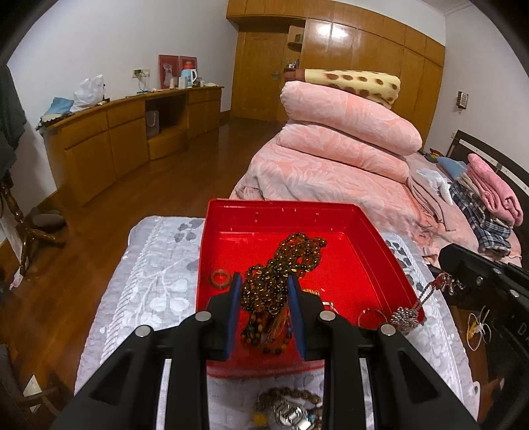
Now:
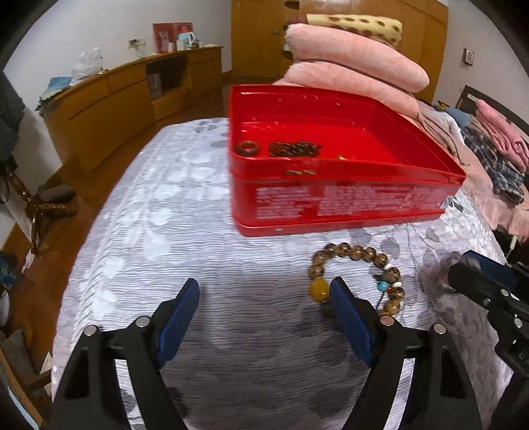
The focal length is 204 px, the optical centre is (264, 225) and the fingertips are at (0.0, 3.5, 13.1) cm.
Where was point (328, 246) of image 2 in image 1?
[271, 390]
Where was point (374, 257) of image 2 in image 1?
[309, 397]
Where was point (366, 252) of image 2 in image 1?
[303, 393]
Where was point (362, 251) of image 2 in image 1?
[299, 393]
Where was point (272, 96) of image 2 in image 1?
[250, 210]
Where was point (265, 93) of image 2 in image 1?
[243, 207]
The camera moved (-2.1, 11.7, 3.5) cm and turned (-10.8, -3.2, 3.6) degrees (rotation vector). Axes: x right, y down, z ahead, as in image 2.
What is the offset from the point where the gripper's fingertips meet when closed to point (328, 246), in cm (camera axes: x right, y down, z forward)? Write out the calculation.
Match in image 1: (271, 390)
Lens distortion: too large to triangulate
Depth ≈ 14.5 cm
Right of the camera ≈ 4.7 cm
Down from the camera ≈ 1.6 cm
Offset = (right, down, depth) - fingertips = (4.7, 1.6, 14.5) - (0.0, 3.5, 13.1) = (4.7, -1.9, 1.4) cm
If I closed now, would that point be between the fingertips? no
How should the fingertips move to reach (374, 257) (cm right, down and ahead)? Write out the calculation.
Match in image 1: (309, 397)
Lens distortion: too large to triangulate
Depth ≈ 13.9 cm
Right of the camera ≈ 8.5 cm
Down from the camera ≈ 2.5 cm
Offset = (right, down, depth) - fingertips = (8.5, 2.5, 13.9) - (0.0, 3.5, 13.1) = (8.5, -1.0, 0.8) cm
If I closed now, would that point be between the fingertips? no
